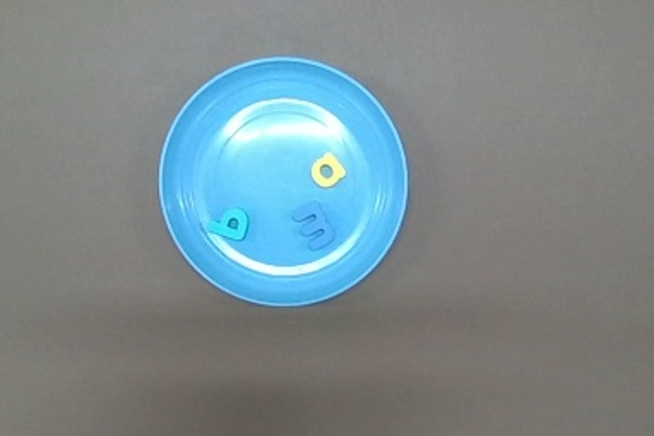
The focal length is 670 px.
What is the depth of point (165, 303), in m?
0.563
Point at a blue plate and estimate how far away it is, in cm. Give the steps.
Position in the image: (259, 115)
Endpoints: (158, 181), (408, 181)
Size in the image = 408 − 158 = 250 px
Physical size ≈ 19.9 cm
Distance from the camera = focal length × physical size / size in the image = 670 × 19.9 / 250 = 53.3 cm
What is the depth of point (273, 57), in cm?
54.0
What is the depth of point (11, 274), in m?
0.556
